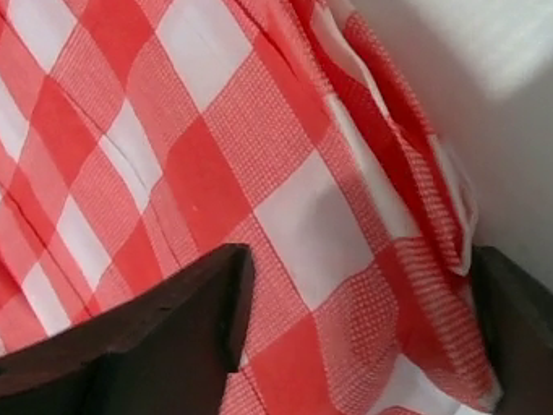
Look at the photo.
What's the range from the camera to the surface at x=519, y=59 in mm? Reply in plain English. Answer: That's 119 millimeters.
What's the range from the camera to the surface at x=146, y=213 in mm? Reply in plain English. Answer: That's 213 millimeters.
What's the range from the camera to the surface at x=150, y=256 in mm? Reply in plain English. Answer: That's 218 millimeters.
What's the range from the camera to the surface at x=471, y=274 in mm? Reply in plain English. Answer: That's 134 millimeters.
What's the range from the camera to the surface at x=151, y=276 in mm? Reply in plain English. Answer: That's 219 millimeters.
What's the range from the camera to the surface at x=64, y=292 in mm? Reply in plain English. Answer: That's 262 millimeters.
